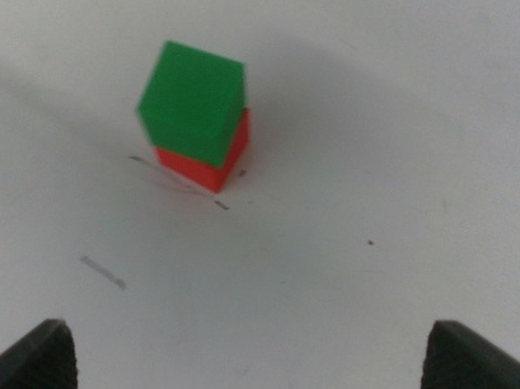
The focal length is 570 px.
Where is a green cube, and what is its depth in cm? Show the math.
Position in the image: (191, 104)
Edges: (175, 151), (209, 54)
Size in pixels = √((209 − 175)² + (151 − 54)²) = 103 px
Actual size ≈ 6.5 cm
Depth = focal length × actual size ÷ size in pixels = 570 × 6.5 ÷ 103 = 36.0 cm
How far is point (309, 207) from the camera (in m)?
0.415
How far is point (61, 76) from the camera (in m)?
0.462
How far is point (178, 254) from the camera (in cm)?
40.8
